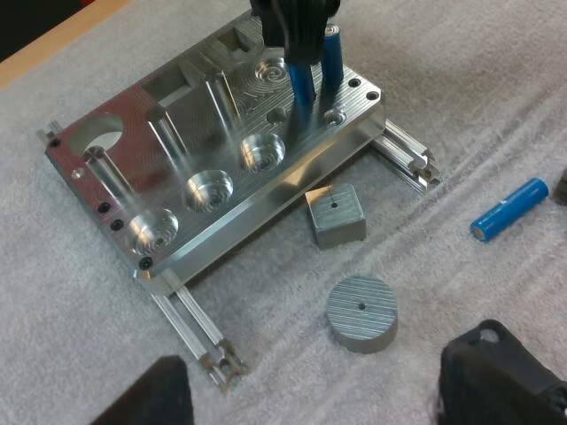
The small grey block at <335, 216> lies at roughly forty-two centimetres from the camera.
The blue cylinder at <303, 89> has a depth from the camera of forty-four centimetres.
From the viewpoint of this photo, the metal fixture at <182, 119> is forty-six centimetres away.
